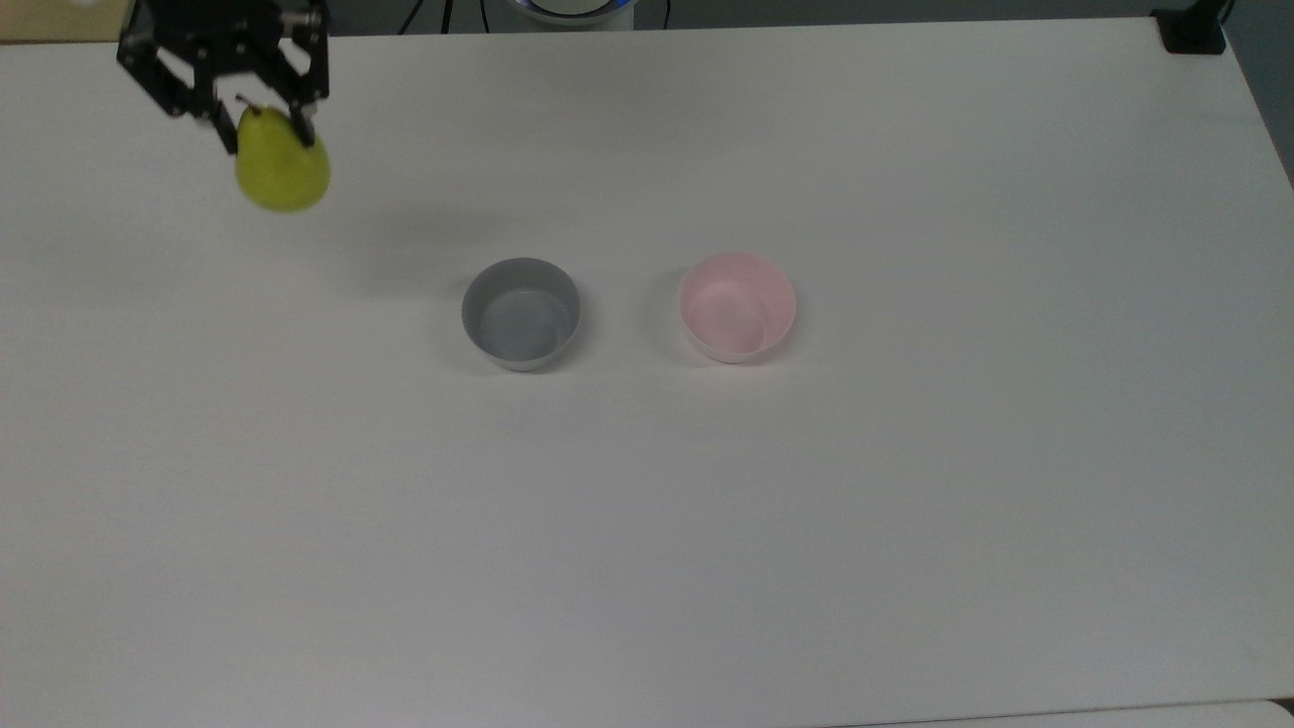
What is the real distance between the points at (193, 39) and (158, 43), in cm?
2.3
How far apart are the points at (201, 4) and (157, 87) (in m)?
0.100
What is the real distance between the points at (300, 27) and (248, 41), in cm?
3.5
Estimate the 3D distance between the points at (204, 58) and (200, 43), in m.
0.009
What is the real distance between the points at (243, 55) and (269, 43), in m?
0.019
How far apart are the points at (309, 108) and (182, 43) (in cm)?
9.7
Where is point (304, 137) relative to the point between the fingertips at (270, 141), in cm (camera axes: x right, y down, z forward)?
3.1, 0.0, -1.1
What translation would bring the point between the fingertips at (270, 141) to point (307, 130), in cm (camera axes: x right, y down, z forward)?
3.2, -0.5, -1.0
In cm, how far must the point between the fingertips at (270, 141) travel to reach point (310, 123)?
4.1
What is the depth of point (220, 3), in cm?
55.7
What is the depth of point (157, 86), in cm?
62.2
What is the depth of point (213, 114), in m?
0.655
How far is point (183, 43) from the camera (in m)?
0.599
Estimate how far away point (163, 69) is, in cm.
62.9
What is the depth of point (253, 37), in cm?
60.5
